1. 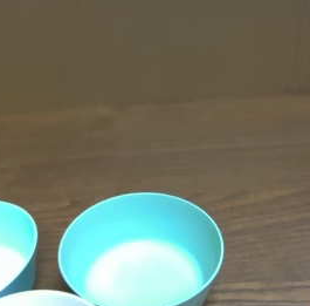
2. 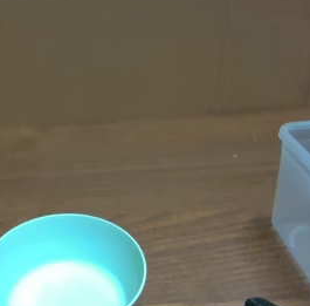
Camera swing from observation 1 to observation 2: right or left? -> right
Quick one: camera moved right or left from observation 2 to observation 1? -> left
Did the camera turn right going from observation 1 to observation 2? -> yes
